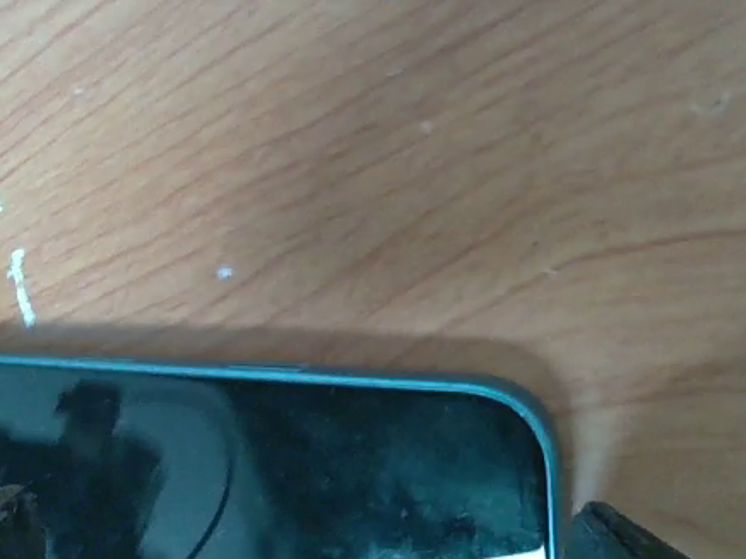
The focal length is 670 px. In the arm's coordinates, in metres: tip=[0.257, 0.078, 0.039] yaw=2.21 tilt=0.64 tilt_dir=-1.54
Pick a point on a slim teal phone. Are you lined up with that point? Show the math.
Slim teal phone: pixel (272, 534)
Spot straight below the gripper: (371, 470)
Error right in the image ~ -0.020 m
Error up in the image ~ -0.017 m
Image right, in the arm's axes = (cos(yaw), sin(yaw)) = (cos(2.21), sin(2.21)) = (-0.597, 0.803)
Image up, in the arm's axes = (-sin(yaw), cos(yaw)) = (-0.803, -0.597)
Move = error right * image right + error up * image up = -0.020 * (-0.597, 0.803) + (-0.017) * (-0.803, -0.597) = (0.026, -0.006) m
Target = tip + move = (0.257, 0.078) + (0.026, -0.006) = (0.283, 0.072) m
Distance to move = sqrt(0.026**2 + (-0.006)**2) = 0.027 m
Lined up (within 0.02 m)? 0.027 >= 0.02, so no
